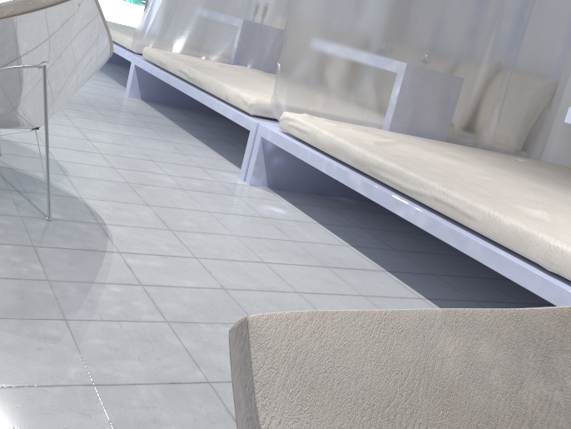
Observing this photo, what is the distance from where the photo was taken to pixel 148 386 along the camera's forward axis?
60.4 inches

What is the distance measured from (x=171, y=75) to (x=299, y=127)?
5.69 feet

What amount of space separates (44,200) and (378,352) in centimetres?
197

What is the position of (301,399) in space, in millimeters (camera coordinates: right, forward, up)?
(17, 768, -191)

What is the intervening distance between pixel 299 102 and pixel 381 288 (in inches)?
53.0

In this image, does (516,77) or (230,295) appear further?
(516,77)

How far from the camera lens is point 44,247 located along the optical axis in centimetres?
214

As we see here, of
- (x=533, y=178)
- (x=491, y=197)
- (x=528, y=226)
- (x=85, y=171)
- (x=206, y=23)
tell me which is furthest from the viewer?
(x=206, y=23)

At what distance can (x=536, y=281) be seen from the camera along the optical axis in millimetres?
2016

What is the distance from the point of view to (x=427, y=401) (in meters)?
0.85

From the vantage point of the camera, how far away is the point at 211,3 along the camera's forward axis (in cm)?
554

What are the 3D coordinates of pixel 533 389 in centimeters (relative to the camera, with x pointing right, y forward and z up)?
(30, 90, -21)

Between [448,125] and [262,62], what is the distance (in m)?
2.21

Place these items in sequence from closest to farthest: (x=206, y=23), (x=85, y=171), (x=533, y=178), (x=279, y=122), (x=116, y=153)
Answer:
(x=85, y=171)
(x=533, y=178)
(x=116, y=153)
(x=279, y=122)
(x=206, y=23)

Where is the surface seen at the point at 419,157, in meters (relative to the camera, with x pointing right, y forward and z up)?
(0.56, 3.03, 0.24)

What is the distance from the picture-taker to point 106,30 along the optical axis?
95.2 inches

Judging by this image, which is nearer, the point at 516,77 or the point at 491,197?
the point at 491,197

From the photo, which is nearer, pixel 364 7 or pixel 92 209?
pixel 92 209

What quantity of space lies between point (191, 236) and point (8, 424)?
1.32 m

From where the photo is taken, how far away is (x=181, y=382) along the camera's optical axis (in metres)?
1.58

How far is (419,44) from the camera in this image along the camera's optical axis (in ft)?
12.6

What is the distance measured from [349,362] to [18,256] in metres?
1.44

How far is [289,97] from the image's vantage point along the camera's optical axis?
11.6 ft
